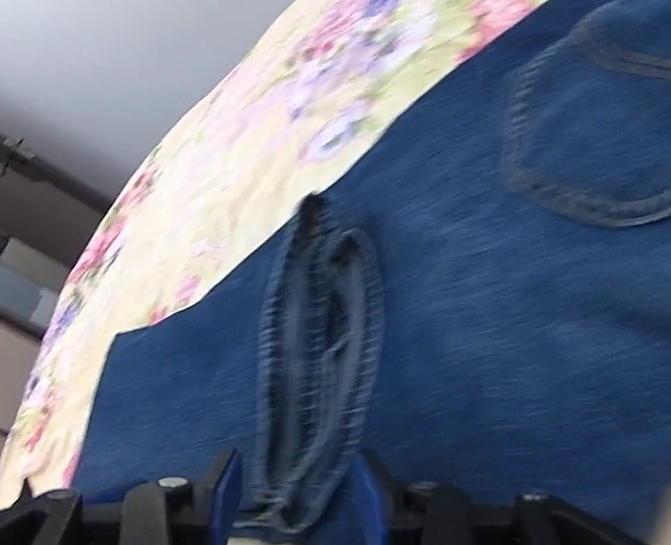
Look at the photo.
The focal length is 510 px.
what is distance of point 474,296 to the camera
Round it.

About 21 centimeters.

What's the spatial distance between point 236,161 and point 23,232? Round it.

Straight line: 269 centimeters.

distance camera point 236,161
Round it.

Close to 60 centimeters.

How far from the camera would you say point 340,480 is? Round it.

Point 340,480 sits about 21 centimeters away.

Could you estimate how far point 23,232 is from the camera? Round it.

Approximately 266 centimeters.

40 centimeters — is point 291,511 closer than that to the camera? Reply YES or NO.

YES

